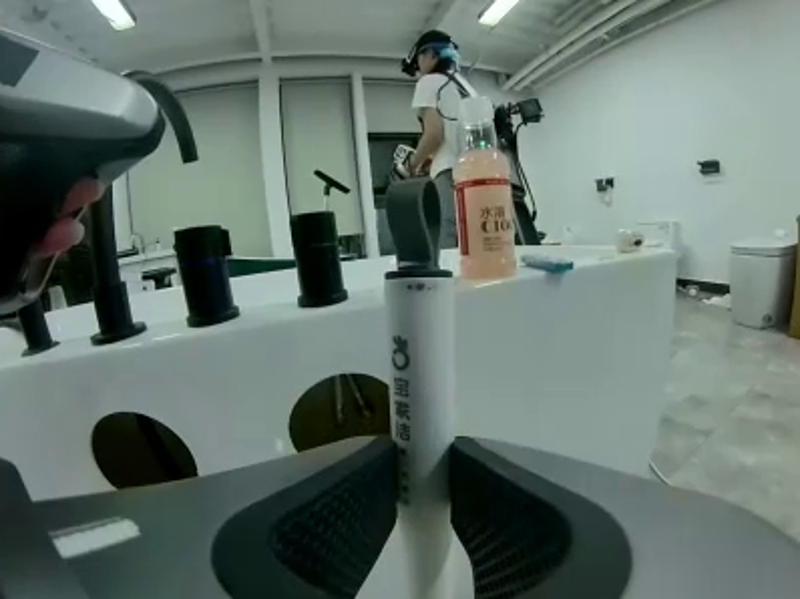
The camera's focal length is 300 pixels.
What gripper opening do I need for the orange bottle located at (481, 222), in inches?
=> 2.2 in
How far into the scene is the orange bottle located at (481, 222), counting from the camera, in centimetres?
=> 28.2 cm
